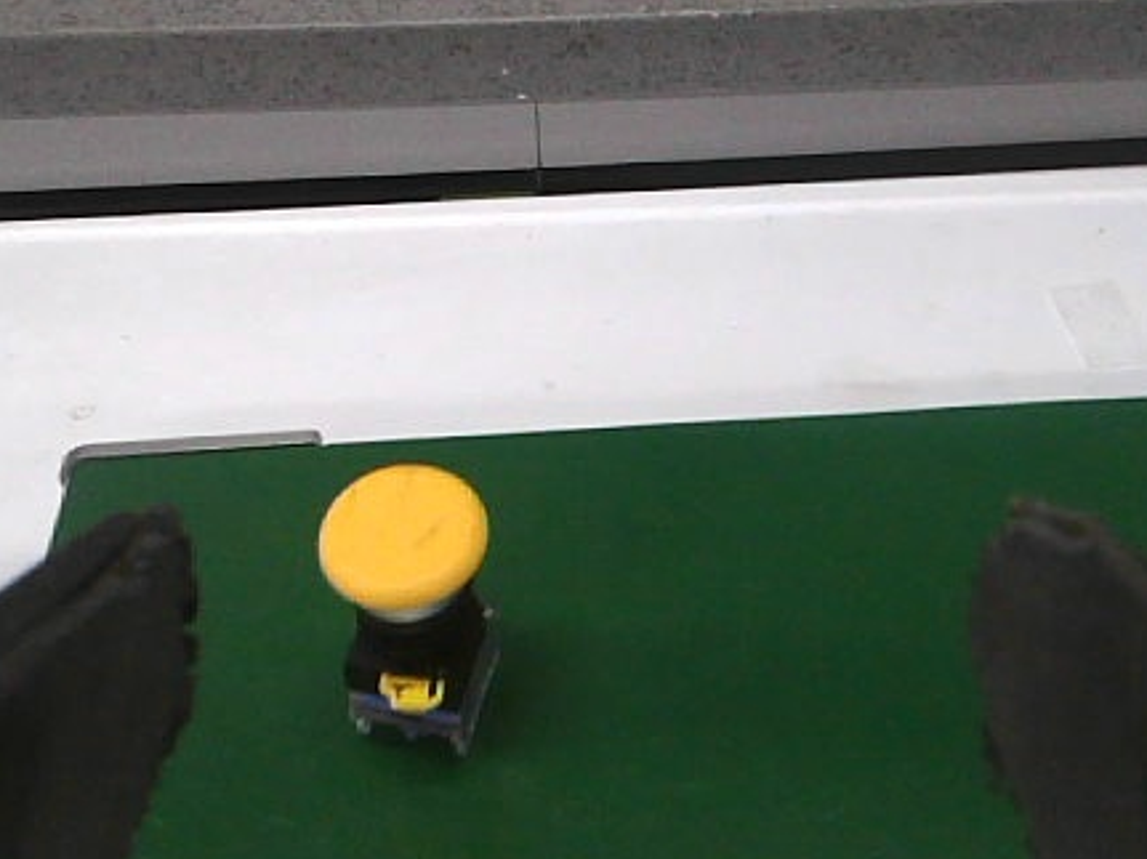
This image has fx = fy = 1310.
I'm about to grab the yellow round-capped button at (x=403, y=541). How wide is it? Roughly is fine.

4 cm.

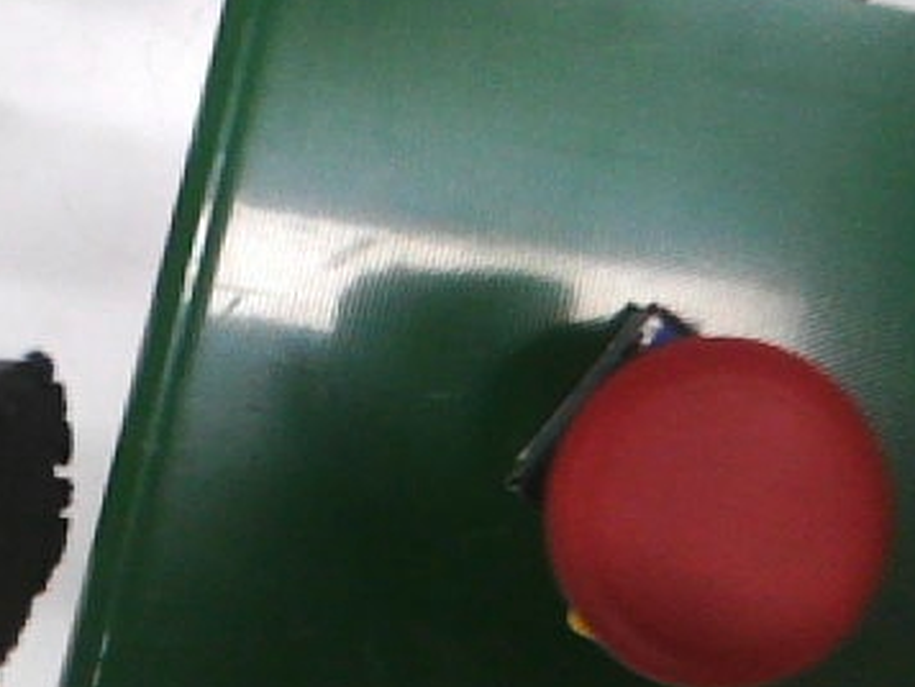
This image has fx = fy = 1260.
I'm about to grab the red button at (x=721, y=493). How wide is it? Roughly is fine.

4 cm.

